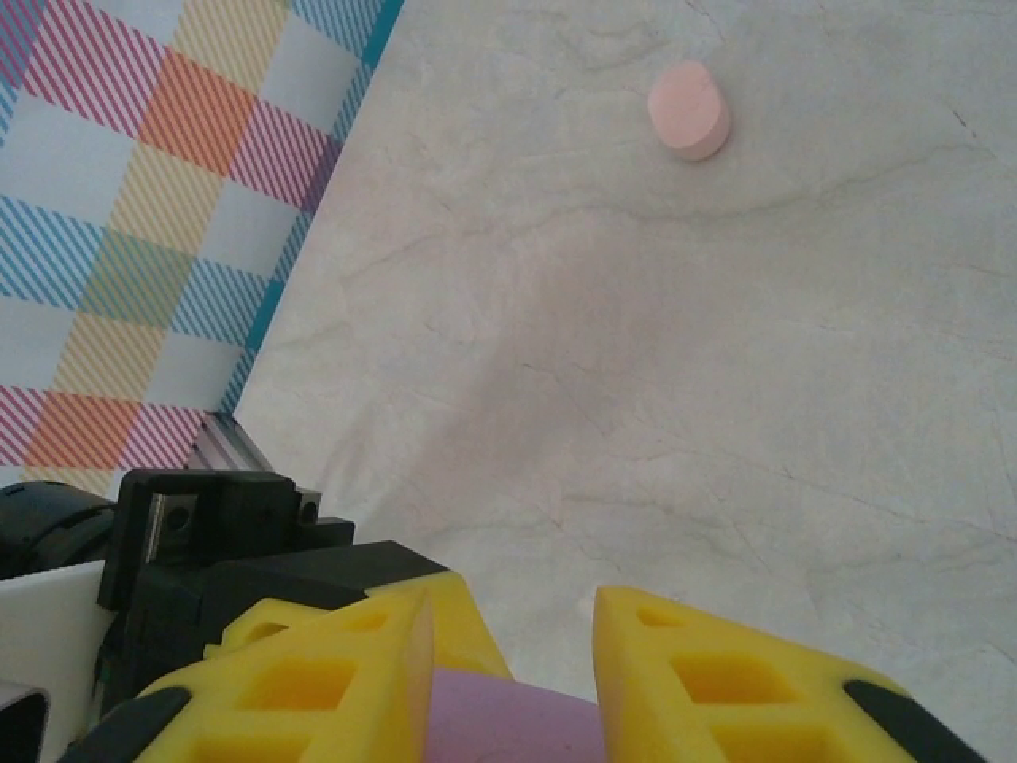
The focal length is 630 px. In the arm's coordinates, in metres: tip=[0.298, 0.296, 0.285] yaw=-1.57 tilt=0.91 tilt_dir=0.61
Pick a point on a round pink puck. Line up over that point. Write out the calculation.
Round pink puck: at (690, 115)
Where the gripper would land: (842, 562)
Gap right in the picture: about -0.044 m
Gap up in the picture: about 0.256 m
Picture right, in the arm's axes = (cos(yaw), sin(yaw)) = (cos(-1.57), sin(-1.57)) = (0.001, -1.000)
Picture up, in the arm's axes = (-sin(yaw), cos(yaw)) = (1.000, 0.001)
Move = gap right * picture right + gap up * picture up = -0.044 * (0.001, -1.000) + 0.256 * (1.000, 0.001) = (0.256, 0.044) m
New position = tip + move = (0.298, 0.296) + (0.256, 0.044) = (0.554, 0.340) m
Length of the move = sqrt(0.256^2 + 0.044^2) = 0.260 m
Lined up before the move (within 0.02 m)? 0.260 >= 0.02, so no
